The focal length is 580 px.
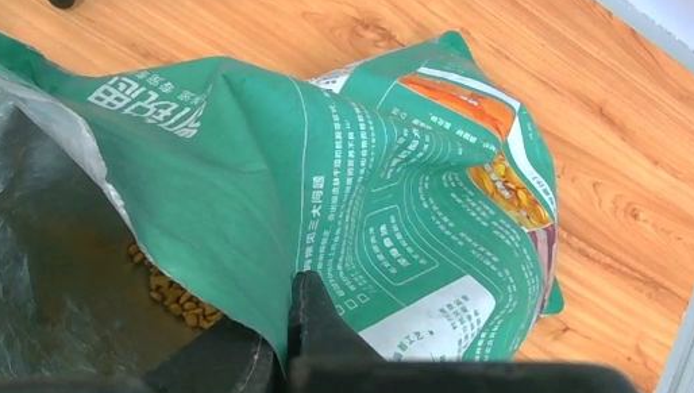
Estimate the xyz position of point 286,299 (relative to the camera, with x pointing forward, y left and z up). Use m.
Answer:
(0.115, 0.012, -0.021)

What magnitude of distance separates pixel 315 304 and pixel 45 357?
81 millimetres

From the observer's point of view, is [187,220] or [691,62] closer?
[187,220]

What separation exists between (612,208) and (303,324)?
1.556ft

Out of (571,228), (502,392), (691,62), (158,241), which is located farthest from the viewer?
(691,62)

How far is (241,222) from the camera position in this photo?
0.348 ft

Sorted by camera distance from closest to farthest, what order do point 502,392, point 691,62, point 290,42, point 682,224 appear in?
point 502,392 < point 290,42 < point 682,224 < point 691,62

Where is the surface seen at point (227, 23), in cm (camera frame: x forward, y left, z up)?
(43.0, 9.0, 12.9)

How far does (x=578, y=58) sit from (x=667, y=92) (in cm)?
9.8

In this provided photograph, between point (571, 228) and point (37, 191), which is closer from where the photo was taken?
point (37, 191)

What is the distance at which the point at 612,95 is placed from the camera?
1.729 ft

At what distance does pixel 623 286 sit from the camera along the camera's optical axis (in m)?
0.507

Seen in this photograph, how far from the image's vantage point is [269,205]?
11.5cm

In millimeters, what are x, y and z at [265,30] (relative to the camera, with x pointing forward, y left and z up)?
(438, 62, 125)

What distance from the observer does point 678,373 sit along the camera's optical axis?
540 mm

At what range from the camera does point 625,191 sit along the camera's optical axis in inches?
20.42

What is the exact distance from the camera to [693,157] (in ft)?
1.790

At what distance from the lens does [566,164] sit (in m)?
0.503

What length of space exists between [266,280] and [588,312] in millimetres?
454

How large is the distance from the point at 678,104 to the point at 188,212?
0.563 meters

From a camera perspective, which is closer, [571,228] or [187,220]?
[187,220]

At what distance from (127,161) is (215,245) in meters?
0.023

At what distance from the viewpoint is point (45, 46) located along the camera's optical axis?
390 millimetres
